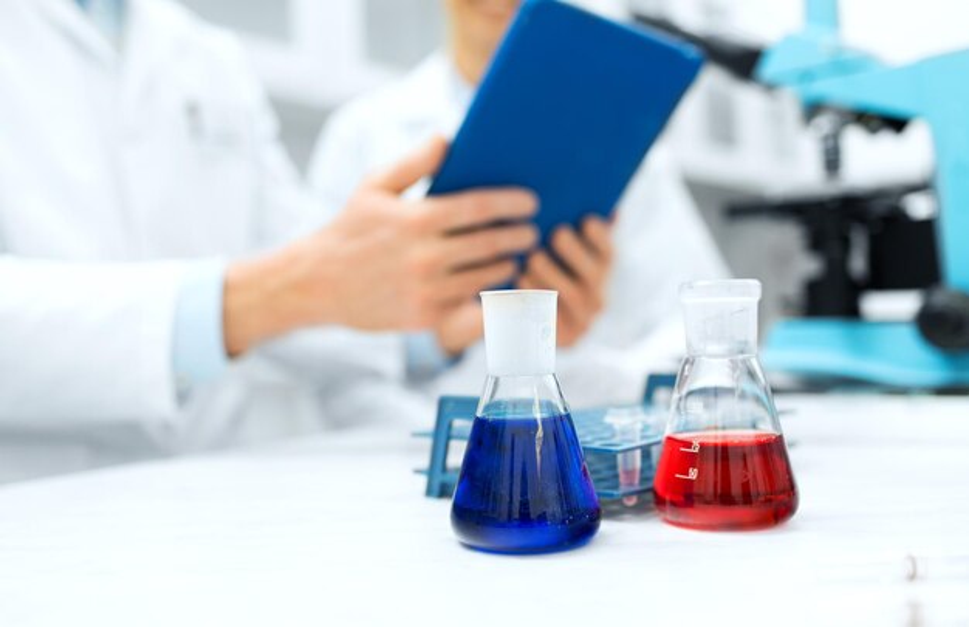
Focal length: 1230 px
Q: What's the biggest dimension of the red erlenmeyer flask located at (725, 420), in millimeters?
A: 111mm
